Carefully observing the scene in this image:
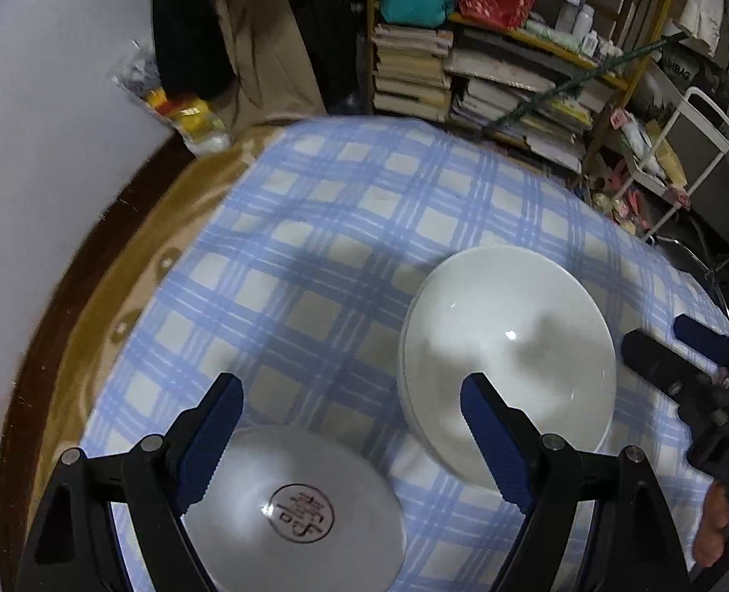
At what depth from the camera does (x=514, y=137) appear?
0.748m

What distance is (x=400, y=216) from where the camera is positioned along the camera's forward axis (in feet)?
0.795

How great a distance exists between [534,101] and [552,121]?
173 mm

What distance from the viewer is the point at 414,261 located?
8.92 inches

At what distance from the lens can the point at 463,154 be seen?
285mm

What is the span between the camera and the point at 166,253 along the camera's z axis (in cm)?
25.6

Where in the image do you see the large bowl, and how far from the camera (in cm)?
[507, 368], 18.9 cm

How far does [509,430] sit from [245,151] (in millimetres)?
351

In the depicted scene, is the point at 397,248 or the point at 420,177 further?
the point at 420,177

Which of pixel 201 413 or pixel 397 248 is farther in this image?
pixel 397 248

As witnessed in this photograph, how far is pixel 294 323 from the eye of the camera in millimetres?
205

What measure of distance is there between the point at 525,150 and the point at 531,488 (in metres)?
0.982

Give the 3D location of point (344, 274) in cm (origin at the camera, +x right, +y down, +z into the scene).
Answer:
(-1.4, -1.5, 22.0)

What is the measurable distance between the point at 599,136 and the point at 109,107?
1.346m

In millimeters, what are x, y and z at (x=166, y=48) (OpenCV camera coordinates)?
(-446, -567, 451)

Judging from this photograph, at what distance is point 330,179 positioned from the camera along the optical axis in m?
0.266

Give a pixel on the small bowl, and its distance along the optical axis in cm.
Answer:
(295, 528), 14.9 cm

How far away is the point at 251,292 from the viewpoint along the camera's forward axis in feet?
0.715

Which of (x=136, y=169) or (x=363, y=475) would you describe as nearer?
(x=363, y=475)
